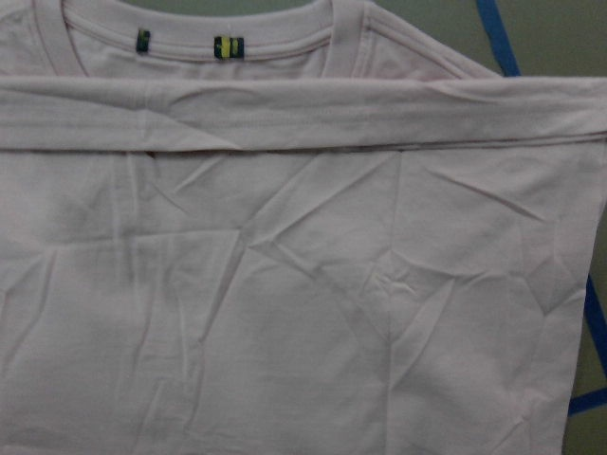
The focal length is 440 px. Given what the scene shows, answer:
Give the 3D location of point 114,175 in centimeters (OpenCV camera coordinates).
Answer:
(-11.4, -3.0, 26.4)

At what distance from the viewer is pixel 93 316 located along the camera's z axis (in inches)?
10.85

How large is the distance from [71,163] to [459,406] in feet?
0.909

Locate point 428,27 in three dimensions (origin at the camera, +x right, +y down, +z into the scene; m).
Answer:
(0.068, -0.110, 0.242)

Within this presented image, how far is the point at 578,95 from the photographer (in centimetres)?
23.9

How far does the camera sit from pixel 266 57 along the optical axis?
25.1cm

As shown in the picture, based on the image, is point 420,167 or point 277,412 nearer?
point 420,167

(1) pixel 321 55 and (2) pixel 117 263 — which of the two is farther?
(2) pixel 117 263

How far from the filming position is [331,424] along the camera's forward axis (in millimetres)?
274

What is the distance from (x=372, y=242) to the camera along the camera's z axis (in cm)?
25.8

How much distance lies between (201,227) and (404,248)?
122mm

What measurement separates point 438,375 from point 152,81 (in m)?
0.245

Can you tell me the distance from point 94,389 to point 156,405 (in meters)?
0.042

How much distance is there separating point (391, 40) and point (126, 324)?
0.761 ft

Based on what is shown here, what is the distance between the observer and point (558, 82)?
0.783 feet

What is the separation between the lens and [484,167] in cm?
24.9

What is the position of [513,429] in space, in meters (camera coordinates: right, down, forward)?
(0.126, 0.124, 0.265)

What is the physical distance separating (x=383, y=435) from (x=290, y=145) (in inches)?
7.36

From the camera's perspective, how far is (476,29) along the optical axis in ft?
0.789

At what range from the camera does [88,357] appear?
0.279 meters
